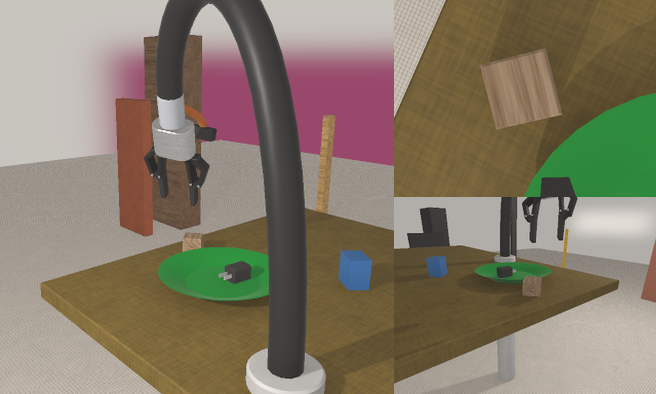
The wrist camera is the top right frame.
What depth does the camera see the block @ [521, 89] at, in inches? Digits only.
7.4
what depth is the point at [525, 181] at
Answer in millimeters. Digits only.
233
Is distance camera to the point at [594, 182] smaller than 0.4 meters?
yes
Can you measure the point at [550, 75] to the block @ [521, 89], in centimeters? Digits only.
1.7
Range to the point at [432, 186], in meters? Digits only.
0.235
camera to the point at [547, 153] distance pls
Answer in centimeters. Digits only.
23.0
